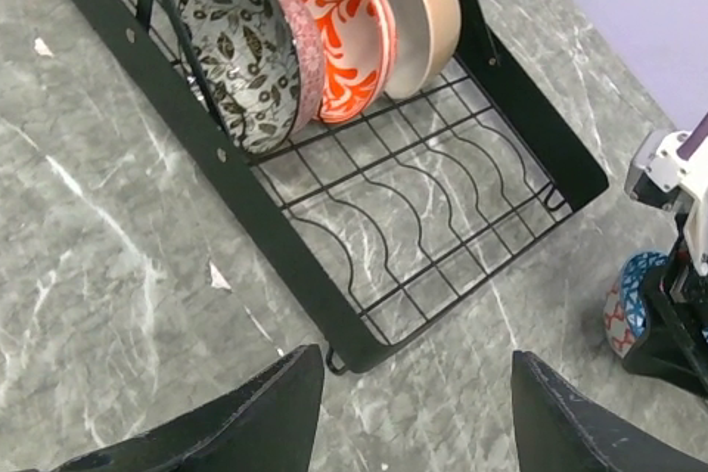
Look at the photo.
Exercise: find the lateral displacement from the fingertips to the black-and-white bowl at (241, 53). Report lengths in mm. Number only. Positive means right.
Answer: -140
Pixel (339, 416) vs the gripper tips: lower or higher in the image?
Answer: lower
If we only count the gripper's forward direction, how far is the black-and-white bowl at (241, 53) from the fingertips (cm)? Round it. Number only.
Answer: 31
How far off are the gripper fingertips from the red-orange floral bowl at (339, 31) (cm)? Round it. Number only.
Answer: 38
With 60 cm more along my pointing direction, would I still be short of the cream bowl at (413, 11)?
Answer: nope
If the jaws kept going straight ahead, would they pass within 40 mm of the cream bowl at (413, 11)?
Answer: nope
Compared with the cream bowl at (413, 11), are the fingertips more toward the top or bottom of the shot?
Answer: bottom
